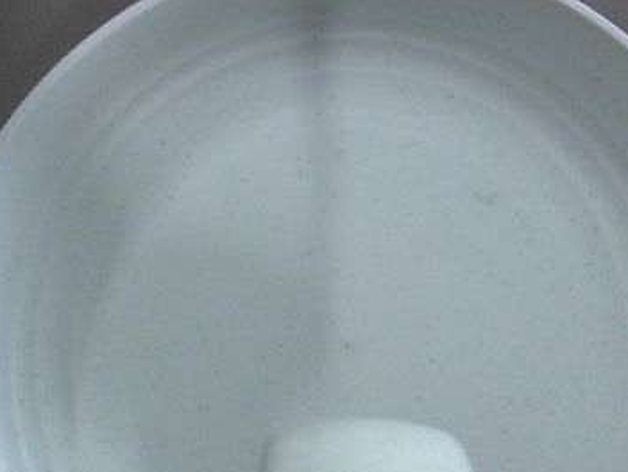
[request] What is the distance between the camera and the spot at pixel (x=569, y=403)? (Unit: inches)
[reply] 8.9 inches
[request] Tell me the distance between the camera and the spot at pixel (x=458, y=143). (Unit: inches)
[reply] 8.9 inches
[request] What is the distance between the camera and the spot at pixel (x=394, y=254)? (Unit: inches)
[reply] 8.8 inches
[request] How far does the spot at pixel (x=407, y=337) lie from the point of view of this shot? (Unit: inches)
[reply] 8.8 inches
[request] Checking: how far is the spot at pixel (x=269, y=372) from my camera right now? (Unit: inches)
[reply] 8.8 inches
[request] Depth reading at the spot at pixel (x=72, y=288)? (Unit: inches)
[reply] 8.5 inches
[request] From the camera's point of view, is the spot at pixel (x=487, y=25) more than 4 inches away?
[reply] yes
